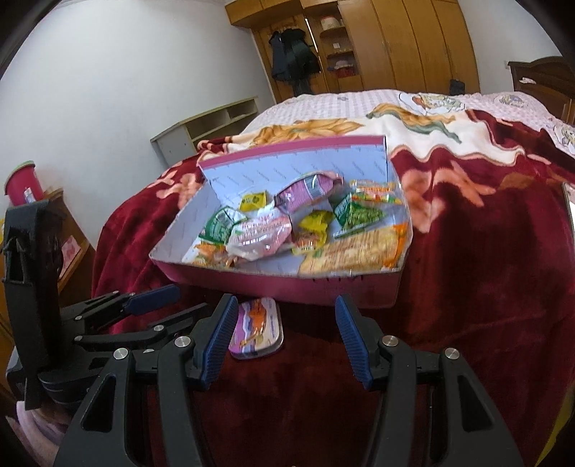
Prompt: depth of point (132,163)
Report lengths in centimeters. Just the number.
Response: 124

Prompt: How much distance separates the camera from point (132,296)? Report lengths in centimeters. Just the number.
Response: 16

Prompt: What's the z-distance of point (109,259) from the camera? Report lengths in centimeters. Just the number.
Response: 29

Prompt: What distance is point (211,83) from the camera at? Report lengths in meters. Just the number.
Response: 1.82

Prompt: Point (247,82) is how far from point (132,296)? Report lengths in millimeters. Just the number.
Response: 3135

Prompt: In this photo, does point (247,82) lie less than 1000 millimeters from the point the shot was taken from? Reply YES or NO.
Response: NO.

